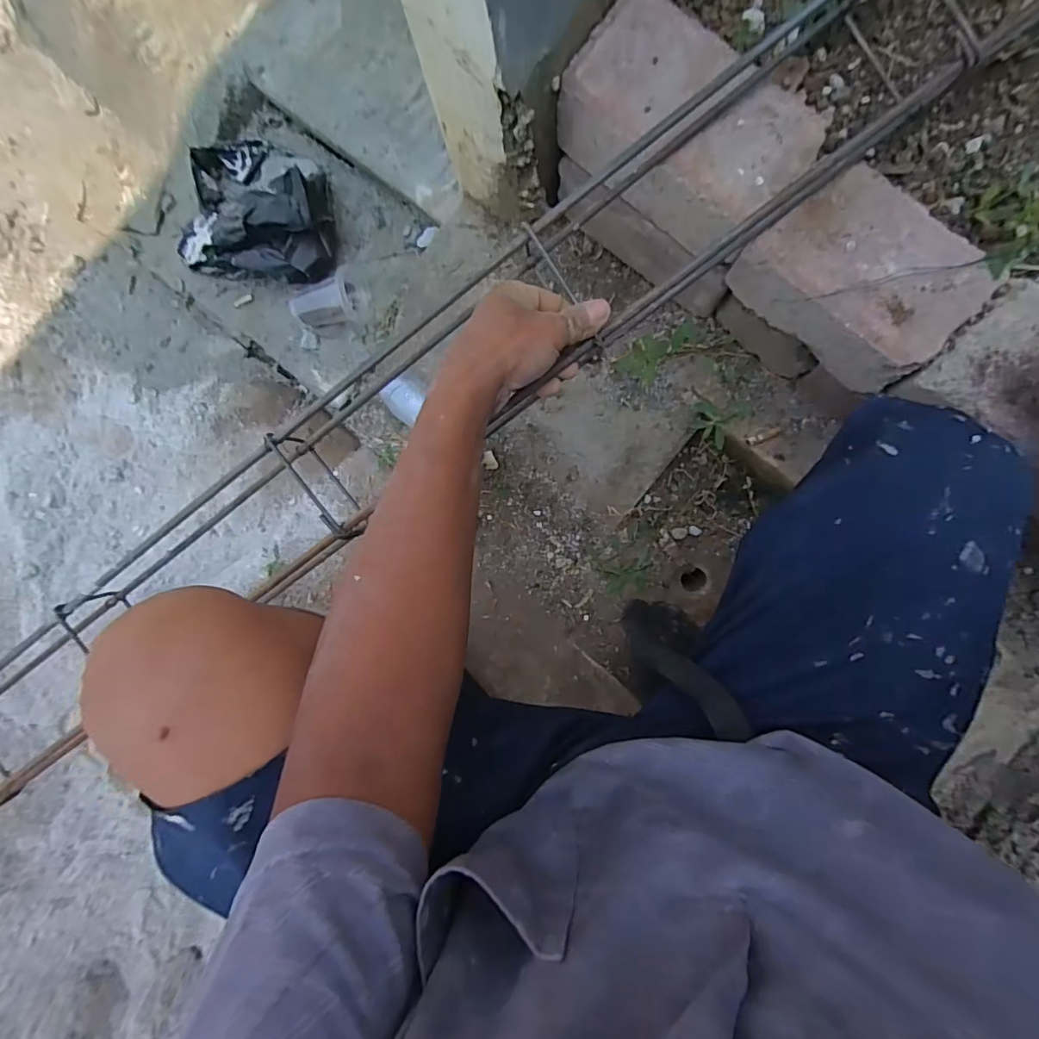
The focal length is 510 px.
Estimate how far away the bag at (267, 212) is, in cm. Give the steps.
Edge pixels: (177, 247), (337, 247)
Real size ≈ 21.0 cm
Size in the image = 337 - 177 = 160 px
Depth = focal length * real size / size in the image = 510 * 21.0 / 160 = 66.9 cm
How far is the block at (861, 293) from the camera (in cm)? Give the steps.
Edge pixels: (786, 217), (945, 345)
Real size ≈ 17.5 cm
Size in the image = sqrt((945 - 786)^2 + (345 - 217)^2) = 204 px
Depth = focal length * real size / size in the image = 510 * 17.5 / 204 = 43.8 cm
